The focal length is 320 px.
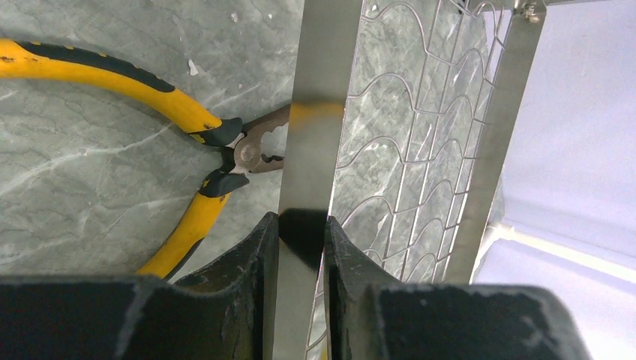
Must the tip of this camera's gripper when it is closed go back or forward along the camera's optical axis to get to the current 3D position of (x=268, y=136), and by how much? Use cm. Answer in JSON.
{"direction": "forward", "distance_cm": 4.6}

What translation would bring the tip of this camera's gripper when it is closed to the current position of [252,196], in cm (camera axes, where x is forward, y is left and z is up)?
(4.9, 3.4, 0.8)

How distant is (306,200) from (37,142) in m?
0.101

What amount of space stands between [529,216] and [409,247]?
59.3 centimetres

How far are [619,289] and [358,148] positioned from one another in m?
0.824

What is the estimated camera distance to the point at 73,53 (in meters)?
0.107

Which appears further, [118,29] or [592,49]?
[592,49]

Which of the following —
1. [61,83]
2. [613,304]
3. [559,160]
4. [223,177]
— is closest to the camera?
[61,83]

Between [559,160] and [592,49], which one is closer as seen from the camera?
[592,49]

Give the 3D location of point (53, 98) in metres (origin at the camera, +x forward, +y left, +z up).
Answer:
(0.117, 0.096, 0.031)

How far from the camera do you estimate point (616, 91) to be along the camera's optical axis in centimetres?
40.7

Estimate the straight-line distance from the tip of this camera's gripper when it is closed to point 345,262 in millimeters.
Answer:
62

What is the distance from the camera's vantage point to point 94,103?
0.415ft

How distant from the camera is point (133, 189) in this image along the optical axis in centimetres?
14.6

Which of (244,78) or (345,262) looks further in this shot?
(244,78)

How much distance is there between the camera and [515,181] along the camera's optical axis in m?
0.711

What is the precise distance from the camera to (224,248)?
0.194 m

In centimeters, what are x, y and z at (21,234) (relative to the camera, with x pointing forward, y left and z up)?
(12.0, 11.1, -2.0)

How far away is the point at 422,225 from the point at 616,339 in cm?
62.2

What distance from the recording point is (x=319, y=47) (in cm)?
10.6

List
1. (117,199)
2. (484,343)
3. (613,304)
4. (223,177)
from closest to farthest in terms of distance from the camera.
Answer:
(484,343)
(117,199)
(223,177)
(613,304)

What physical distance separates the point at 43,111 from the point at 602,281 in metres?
1.007

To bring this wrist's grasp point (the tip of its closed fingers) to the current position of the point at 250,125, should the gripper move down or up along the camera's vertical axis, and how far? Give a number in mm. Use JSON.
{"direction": "up", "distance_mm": 48}

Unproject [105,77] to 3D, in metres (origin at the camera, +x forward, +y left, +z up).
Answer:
(0.115, 0.076, 0.038)

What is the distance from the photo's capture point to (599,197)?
0.613 meters

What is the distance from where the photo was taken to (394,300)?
0.108 feet

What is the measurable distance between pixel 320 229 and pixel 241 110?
8.9 cm
